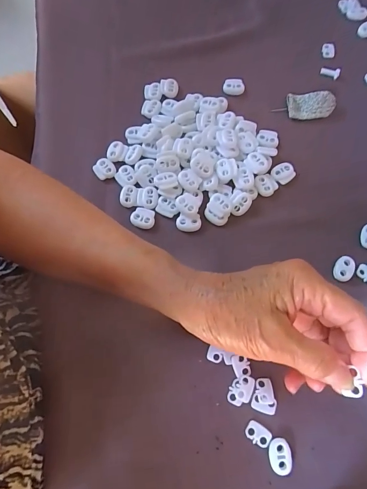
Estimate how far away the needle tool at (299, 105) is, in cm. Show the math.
Edge pixels: (271, 110), (336, 104)
Real span across the view ≈ 6.6 cm
Span in pixels = sqrt((336 - 271)^2 + (110 - 104)^2) = 65 px
Focal length ≈ 330 px
Distance = focal length * real span / span in pixels = 330 * 6.6 / 65 = 33.5 cm
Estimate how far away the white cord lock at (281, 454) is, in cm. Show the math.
Edge pixels: (278, 437), (282, 476)
Real span across the view ≈ 2.8 cm
Span in pixels = sqrt((282 - 278)^2 + (476 - 437)^2) = 39 px
Distance = focal length * real span / span in pixels = 330 * 2.8 / 39 = 23.7 cm
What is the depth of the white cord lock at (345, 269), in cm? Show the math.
Edge pixels: (344, 255), (344, 282)
Real span across the view ≈ 2.3 cm
Span in pixels = 282 - 255 = 27 px
Distance = focal length * real span / span in pixels = 330 * 2.3 / 27 = 28.1 cm
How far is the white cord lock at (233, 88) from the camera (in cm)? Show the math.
Edge pixels: (222, 87), (245, 87)
Real span across the view ≈ 2.4 cm
Span in pixels = 245 - 222 = 23 px
Distance = focal length * real span / span in pixels = 330 * 2.4 / 23 = 34.4 cm
